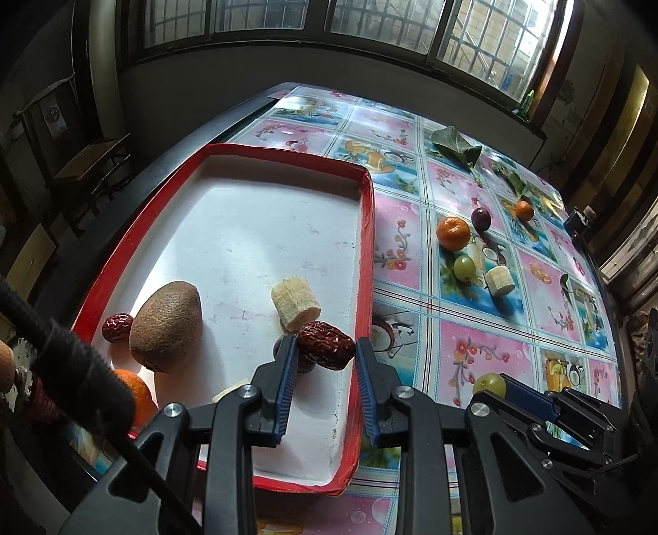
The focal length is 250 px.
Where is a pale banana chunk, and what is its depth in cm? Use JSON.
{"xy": [295, 303], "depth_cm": 15.8}
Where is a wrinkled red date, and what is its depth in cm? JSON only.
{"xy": [323, 344], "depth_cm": 11.6}
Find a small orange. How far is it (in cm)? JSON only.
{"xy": [453, 233], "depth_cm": 23.1}
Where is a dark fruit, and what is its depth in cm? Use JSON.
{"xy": [480, 218], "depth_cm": 27.2}
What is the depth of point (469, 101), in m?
0.89
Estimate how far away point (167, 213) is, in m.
0.21
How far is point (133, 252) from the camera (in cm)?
17.4
